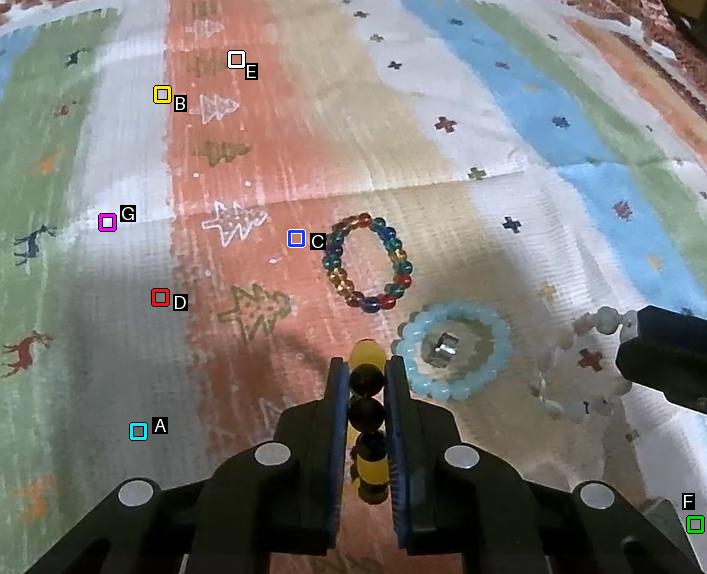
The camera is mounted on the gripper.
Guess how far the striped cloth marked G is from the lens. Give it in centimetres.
roughly 25.8 cm
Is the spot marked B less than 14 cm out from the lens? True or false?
false
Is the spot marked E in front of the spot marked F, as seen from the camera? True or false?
false
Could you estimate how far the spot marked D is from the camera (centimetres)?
roughly 23.8 cm
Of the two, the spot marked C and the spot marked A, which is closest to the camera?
the spot marked A
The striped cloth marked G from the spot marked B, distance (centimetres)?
roughly 15.1 cm
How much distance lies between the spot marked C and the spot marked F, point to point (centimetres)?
roughly 33.2 cm
